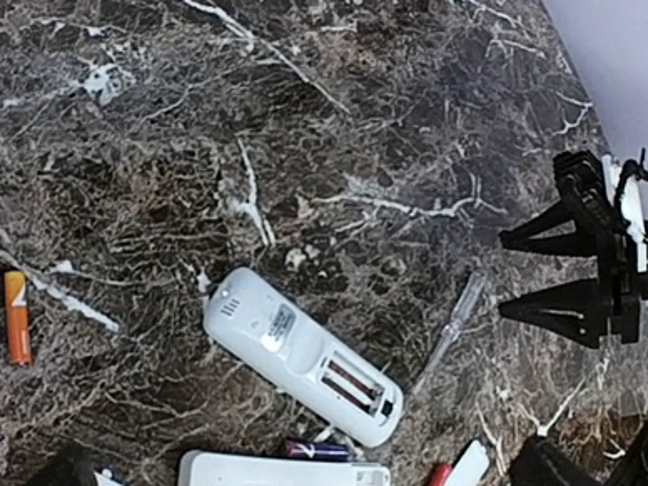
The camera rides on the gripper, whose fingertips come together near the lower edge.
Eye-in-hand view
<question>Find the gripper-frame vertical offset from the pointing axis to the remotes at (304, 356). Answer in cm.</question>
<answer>Shift 13.0 cm down.</answer>
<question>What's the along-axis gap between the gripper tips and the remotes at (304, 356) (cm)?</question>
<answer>The remotes at (304, 356) is 17.8 cm ahead.</answer>
